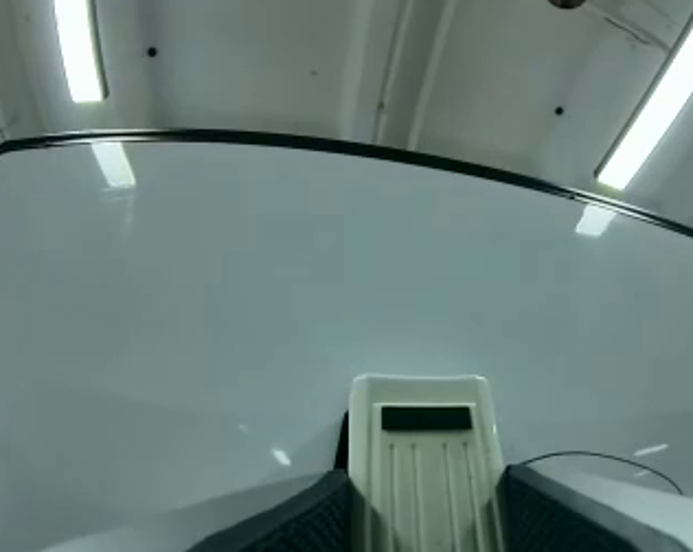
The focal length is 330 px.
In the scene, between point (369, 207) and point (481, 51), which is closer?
point (369, 207)

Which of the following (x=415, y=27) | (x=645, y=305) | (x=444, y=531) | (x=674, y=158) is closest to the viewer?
(x=444, y=531)

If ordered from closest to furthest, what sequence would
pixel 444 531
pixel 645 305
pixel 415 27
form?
pixel 444 531 → pixel 645 305 → pixel 415 27

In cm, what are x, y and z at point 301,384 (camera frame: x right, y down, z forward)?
(-2.1, 4.8, 14.5)

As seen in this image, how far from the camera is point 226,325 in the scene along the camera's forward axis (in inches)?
6.52

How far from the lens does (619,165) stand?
1.31 meters

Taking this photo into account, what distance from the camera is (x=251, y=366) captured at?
0.15m

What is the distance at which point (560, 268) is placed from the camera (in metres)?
0.21

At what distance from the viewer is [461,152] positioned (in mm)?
2270

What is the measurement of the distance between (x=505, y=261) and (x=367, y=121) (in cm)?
203.0

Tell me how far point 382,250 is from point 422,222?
0.146 feet

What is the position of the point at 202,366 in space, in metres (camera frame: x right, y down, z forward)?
(-0.068, 0.041, 0.149)

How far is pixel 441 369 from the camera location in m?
0.15

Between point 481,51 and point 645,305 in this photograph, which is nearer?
point 645,305

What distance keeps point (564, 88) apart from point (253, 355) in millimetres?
2610

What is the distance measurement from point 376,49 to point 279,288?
6.492ft

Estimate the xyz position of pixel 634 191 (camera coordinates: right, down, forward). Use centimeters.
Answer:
(250.3, -84.1, 223.4)

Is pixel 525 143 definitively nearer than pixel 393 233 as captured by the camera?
No

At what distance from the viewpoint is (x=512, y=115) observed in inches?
79.88

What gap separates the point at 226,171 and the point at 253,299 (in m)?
0.13

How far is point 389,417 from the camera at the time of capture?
0.10 m

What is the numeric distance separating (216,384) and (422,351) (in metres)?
0.10

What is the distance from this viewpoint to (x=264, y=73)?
76.32 inches
